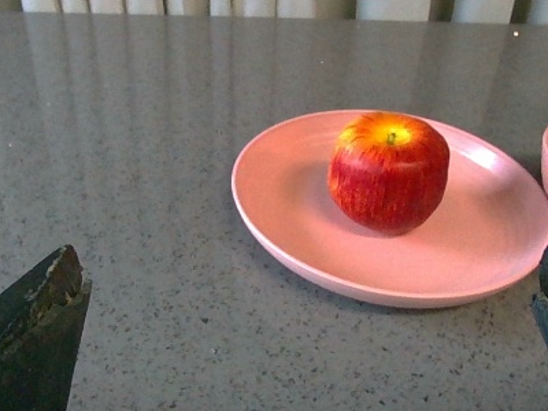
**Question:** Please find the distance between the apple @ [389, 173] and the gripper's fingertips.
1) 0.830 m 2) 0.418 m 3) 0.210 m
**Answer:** 3)

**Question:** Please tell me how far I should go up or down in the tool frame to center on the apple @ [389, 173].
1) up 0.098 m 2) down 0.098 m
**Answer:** 2)

